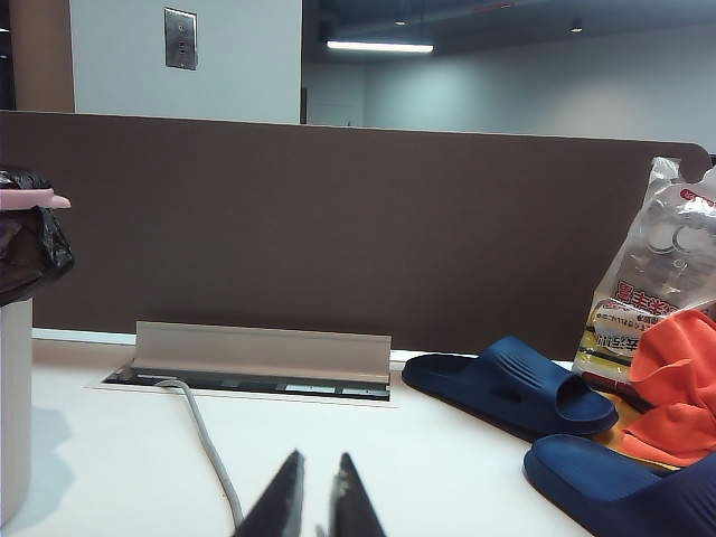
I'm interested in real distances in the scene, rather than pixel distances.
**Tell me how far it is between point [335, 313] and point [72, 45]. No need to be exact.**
About 173 cm, straight-line.

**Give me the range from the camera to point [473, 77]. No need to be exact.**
Point [473, 77] sits about 607 cm away.

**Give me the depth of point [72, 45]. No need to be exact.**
Depth: 185 cm.

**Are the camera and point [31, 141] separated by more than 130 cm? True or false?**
False

